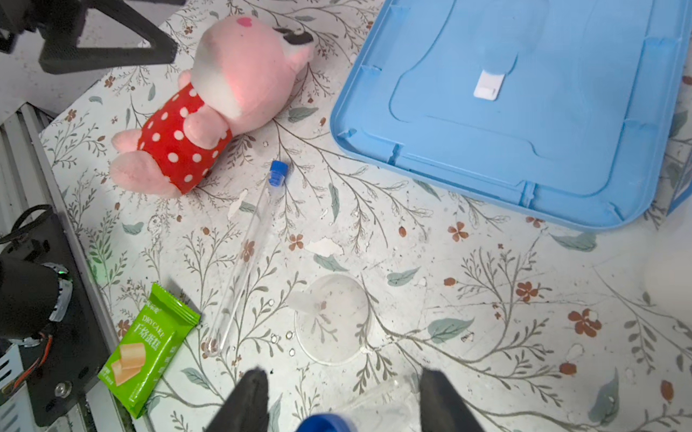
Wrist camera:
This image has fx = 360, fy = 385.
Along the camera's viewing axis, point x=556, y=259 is 10 in out.
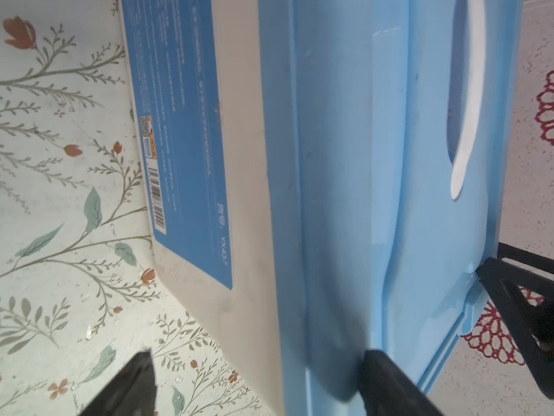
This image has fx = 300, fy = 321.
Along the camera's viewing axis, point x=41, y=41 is 7 in out.
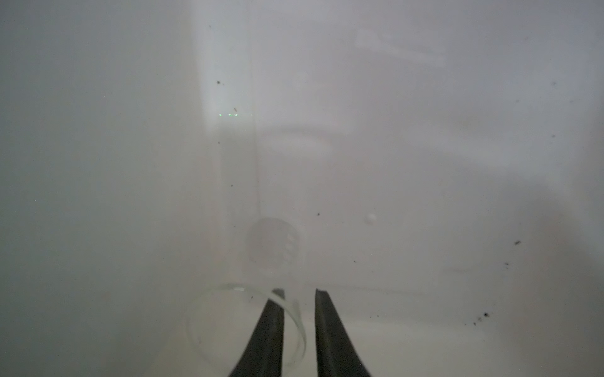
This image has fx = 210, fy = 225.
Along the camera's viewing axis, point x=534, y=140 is 4 in out.
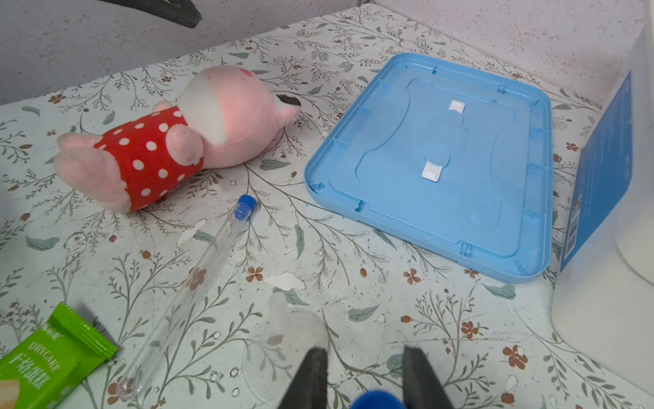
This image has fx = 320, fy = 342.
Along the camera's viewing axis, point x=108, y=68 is 21 in out.
